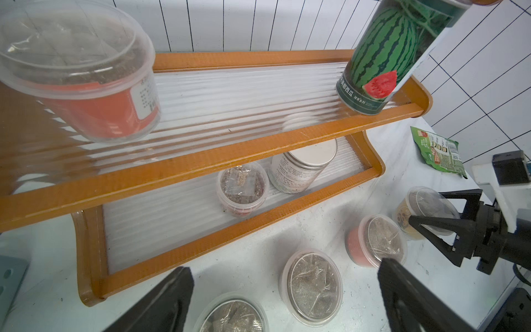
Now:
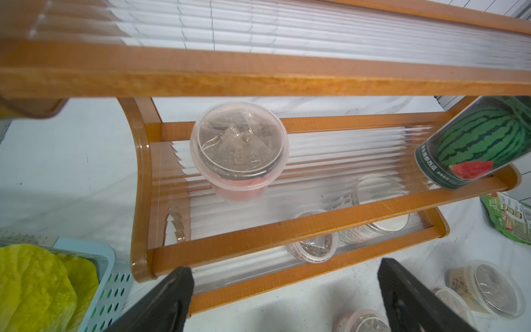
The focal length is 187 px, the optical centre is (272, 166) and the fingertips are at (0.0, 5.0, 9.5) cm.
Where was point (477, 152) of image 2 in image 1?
[381, 63]
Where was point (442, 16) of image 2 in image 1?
out of view
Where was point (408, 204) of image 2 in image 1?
[326, 130]
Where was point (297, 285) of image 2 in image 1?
[236, 243]
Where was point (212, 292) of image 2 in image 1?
[131, 268]
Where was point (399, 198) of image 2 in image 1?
[317, 126]
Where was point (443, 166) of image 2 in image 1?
[358, 89]
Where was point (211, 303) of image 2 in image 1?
[129, 279]
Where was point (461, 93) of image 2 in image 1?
out of view
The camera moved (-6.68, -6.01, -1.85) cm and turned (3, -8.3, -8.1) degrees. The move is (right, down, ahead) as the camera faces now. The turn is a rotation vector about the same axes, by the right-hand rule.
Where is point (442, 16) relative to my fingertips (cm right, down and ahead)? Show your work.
Match in image 1: out of view, so can't triangulate
Estimated depth ≈ 13.0 cm
Right of the camera ≈ 11.9 cm
Down from the camera ≈ -9.8 cm
From the fingertips = (right, down, depth) - fingertips = (11.9, -9.8, 13.0) - (0.0, 5.0, 9.5) = (11.9, -14.8, 3.5) cm
Between the fingers? no
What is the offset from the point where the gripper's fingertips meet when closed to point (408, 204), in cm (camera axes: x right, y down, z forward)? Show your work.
Match in image 1: (326, 130)
Lens distortion: small, but non-square pixels can throw off triangulation
Estimated depth ≈ 22.7 cm
Right of the camera ≈ 16.5 cm
Down from the camera ≈ 4.4 cm
From the fingertips = (right, down, depth) - fingertips = (16.5, 4.4, 22.7) - (0.0, 5.0, 9.5) = (16.5, -0.6, 13.2) cm
Between the fingers? no
